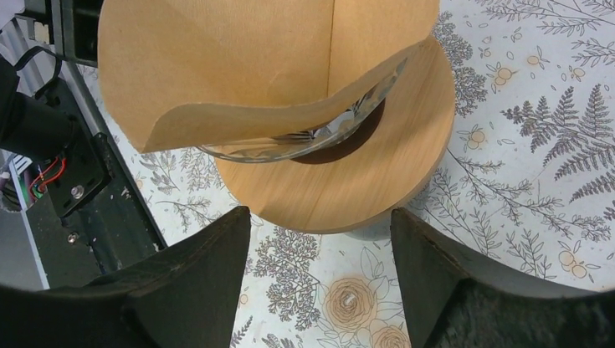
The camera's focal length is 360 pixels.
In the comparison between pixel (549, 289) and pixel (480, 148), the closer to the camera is pixel (549, 289).
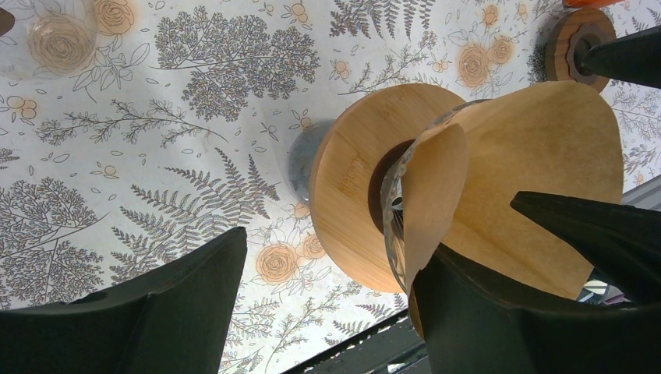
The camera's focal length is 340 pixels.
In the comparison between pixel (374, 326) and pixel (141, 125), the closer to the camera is pixel (141, 125).
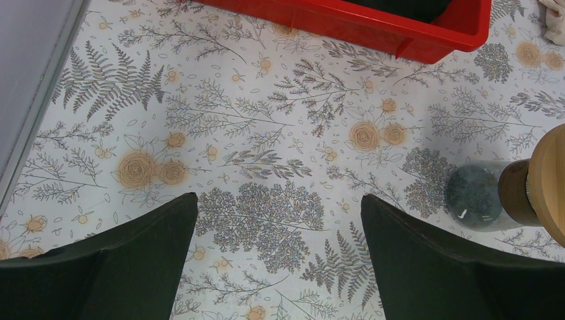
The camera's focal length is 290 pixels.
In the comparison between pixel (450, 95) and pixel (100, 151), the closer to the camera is pixel (100, 151).
